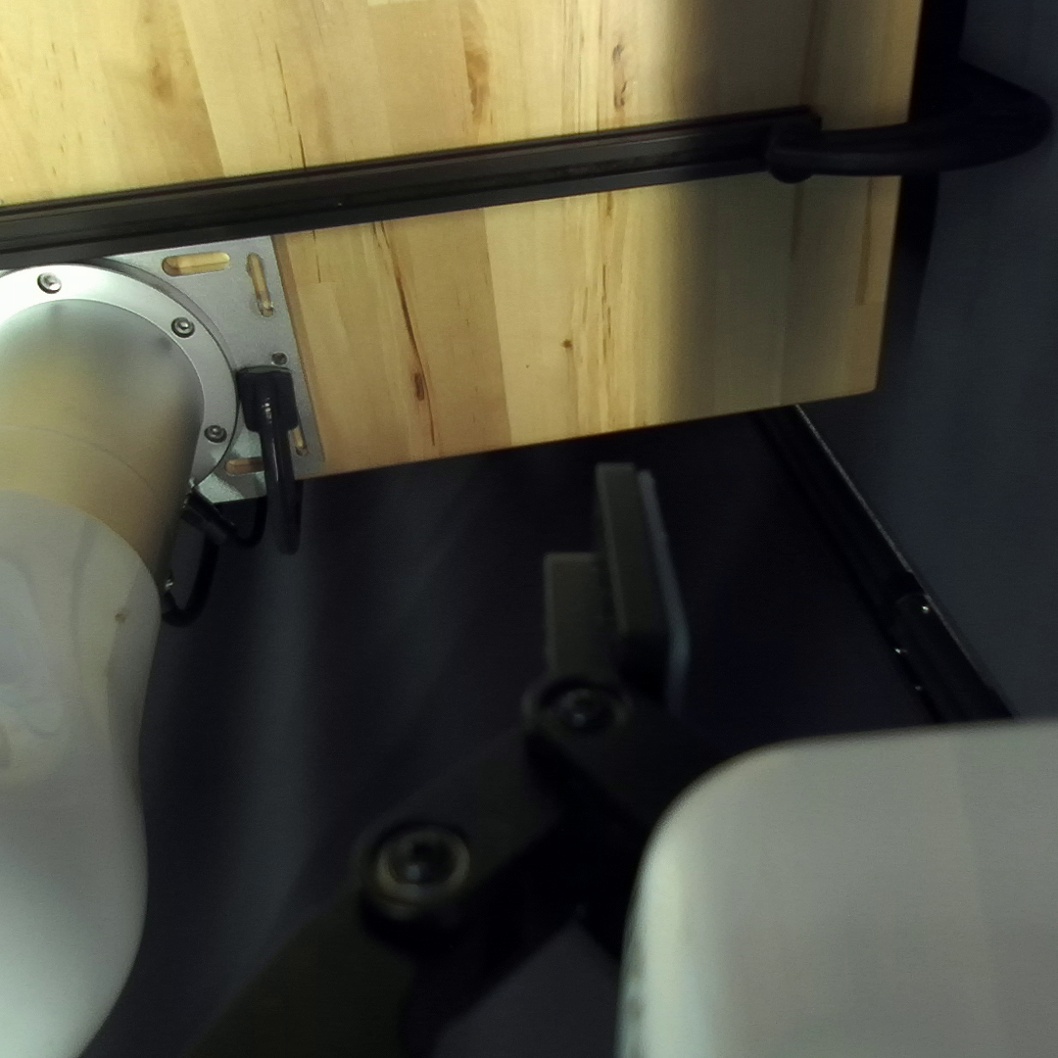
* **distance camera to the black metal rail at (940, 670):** 0.618 m
